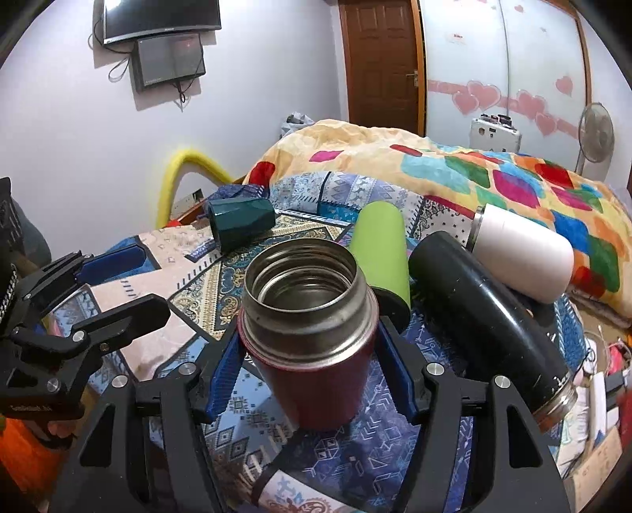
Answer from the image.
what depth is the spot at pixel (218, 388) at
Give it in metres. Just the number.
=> 0.071
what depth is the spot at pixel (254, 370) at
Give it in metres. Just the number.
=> 0.190
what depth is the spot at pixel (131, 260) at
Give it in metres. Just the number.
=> 0.140
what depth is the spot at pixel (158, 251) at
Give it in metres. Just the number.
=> 0.498
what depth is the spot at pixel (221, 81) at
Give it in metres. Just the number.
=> 1.123
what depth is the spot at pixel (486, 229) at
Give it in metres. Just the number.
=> 0.205
